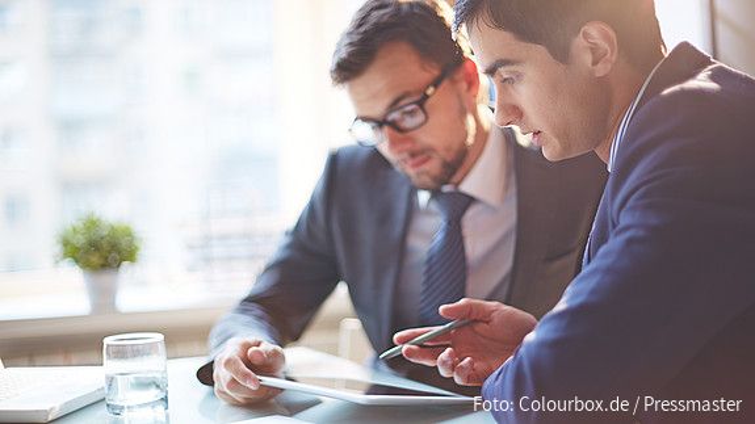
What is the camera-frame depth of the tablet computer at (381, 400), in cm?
131.6
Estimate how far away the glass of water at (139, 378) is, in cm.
129.3
